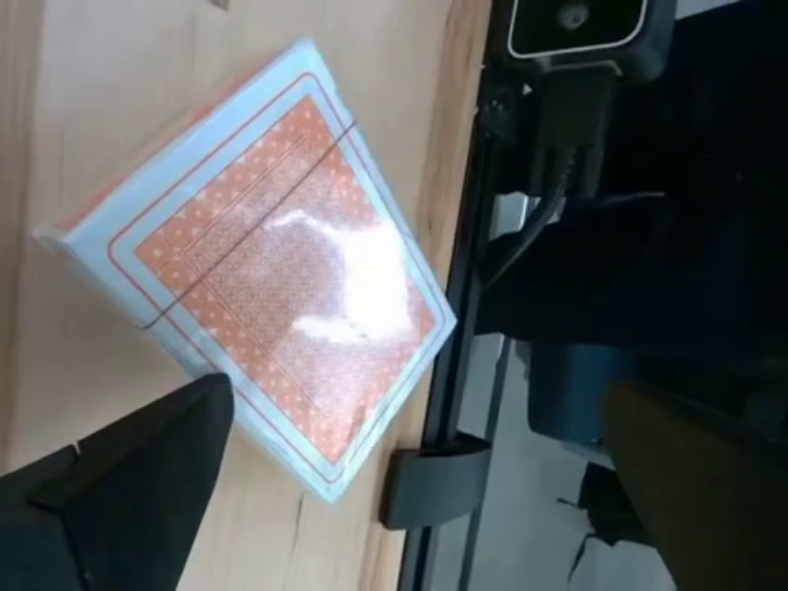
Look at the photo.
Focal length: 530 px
Operator: Looking through the gripper camera, what's the vertical distance between the gripper's aim line and the card pack near x=260, y=270? Answer in a sentence.
Robot: According to the wrist camera, the card pack near x=260, y=270 sits relative to the claw's center line at 21 millimeters up.
Operator: Is the card pack near x=260, y=270 further left than the gripper is? Return a boolean.
Robot: True
Operator: Robot, how far forward along the gripper's axis is the card pack near x=260, y=270 from your fingertips? Answer in a sentence.
Robot: The fingertips would draw level with the card pack near x=260, y=270 after a forward move of 20 millimeters.
